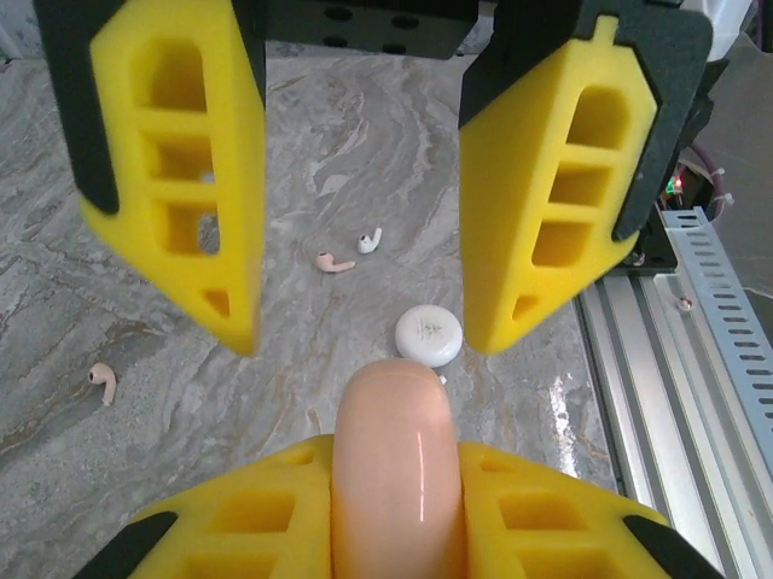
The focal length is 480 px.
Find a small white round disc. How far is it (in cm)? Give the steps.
Pixel: (428, 332)
Edge pixels: (399, 322), (460, 347)
Apparent size = √((460 - 399)² + (347 - 322)²) = 66 px
Real size ≈ 4.8 cm
Distance = focal length · real size / apparent size = 480 · 4.8 / 66 = 34.9 cm
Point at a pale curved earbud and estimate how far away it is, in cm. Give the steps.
Pixel: (100, 374)
Edge pixels: (94, 364), (114, 398)
Apparent size = √((114 - 94)² + (398 - 364)²) = 39 px
Real size ≈ 2.9 cm
Distance = focal length · real size / apparent size = 480 · 2.9 / 39 = 35.7 cm
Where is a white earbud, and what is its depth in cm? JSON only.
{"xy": [366, 246], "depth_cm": 40.2}
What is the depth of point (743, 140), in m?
0.484
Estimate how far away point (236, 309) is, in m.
0.084
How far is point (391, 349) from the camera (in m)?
0.356
